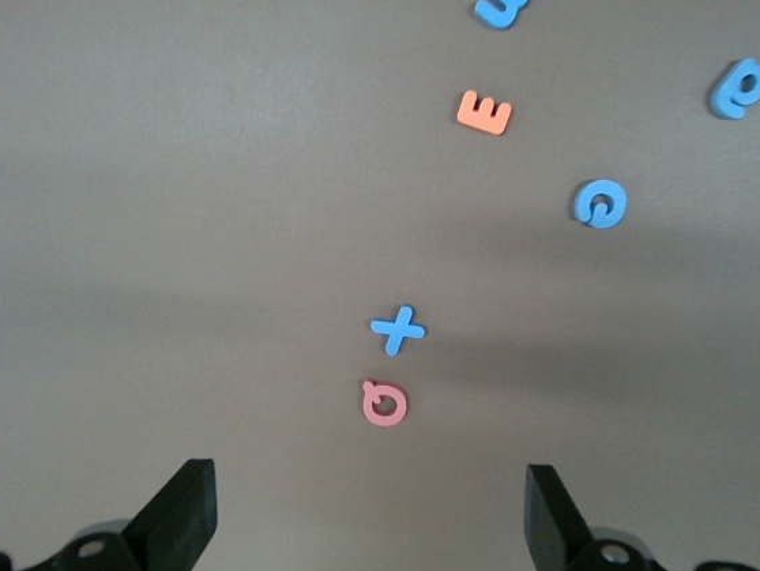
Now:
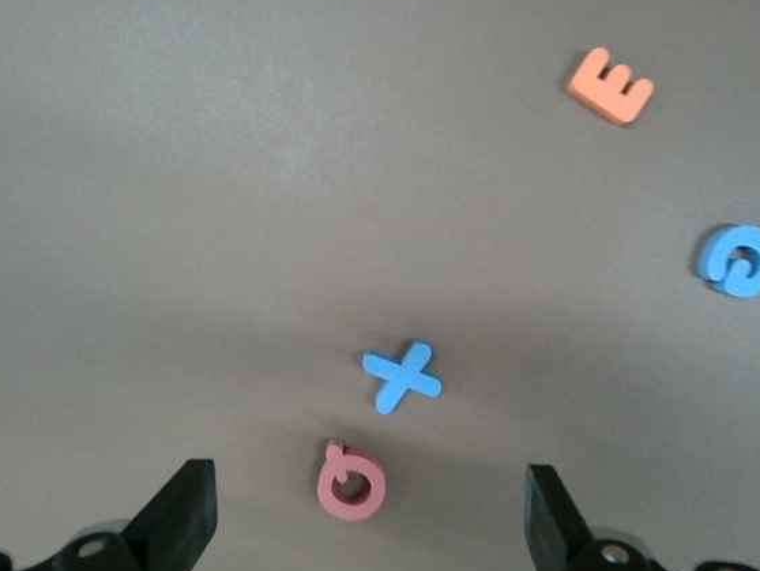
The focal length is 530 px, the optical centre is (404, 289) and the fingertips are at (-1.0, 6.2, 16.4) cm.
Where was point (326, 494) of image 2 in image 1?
[369, 412]
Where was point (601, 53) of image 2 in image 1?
[471, 94]
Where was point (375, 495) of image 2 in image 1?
[400, 407]
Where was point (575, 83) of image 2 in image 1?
[460, 116]
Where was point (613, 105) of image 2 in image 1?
[488, 124]
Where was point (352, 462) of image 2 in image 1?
[381, 390]
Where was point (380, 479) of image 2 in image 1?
[402, 396]
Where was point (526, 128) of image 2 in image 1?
[436, 151]
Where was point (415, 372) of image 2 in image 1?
[405, 325]
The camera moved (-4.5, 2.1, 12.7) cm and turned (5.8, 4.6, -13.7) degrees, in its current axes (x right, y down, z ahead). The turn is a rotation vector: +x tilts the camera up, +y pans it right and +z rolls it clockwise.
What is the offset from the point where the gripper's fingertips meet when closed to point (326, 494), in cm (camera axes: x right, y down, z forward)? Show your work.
Same point in image 1: (369, 412)
Lens distortion: small
Corrected for the turn = (369, 412) rotated by (-5.8, -4.6, 13.7) degrees = (289, 454)
Shift in y = 454 - 494 = -40 px
Pixels from centre = 454 - 289 = 165 px
Depth = (focal length × move down - pixels from centre × move ahead) / shift = (530 × 2.1 - 165 × 12.7) / (-40) = (1113 - 2095.5) / (-40) = -982.5 / (-40) = 24.6 cm
Right of the camera = (x - centre x) × depth / focal length = (326 - 404) × 24.6 / 530 = -3.6 cm
Down from the camera = (y - centre y) × depth / focal length = (494 - 289) × 24.6 / 530 = 9.5 cm
Offset = (right, down, depth) - fingertips = (-3.6, 9.5, 24.6) - (-1.0, 6.2, 16.4) = (-2.6, 3.3, 8.2) cm
Would the fingertips close on that exact spot? no
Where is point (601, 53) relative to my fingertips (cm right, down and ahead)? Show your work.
Same point in image 1: (471, 94)
Lens distortion: small
Corrected for the turn = (471, 94) rotated by (-5.8, -4.6, 13.7) degrees = (463, 169)
Shift in x = 463 - 601 = -138 px
Pixels from centre = 463 - 404 = 59 px
Depth = (focal length × move right - pixels from centre × move ahead) / shift = (530 × (-4.5) - 59 × 12.7) / (-138) = (-2385 - 749.3) / (-138) = -3134.3 / (-138) = 22.7 cm
Right of the camera = (x - centre x) × depth / focal length = (601 - 404) × 22.7 / 530 = 8.4 cm
Down from the camera = (y - centre y) × depth / focal length = (53 - 289) × 22.7 / 530 = -10.1 cm
Offset = (right, down, depth) - fingertips = (8.4, -10.1, 22.7) - (-1.0, 6.2, 16.4) = (9.4, -16.3, 6.3) cm
Would the fingertips close on that exact spot? no
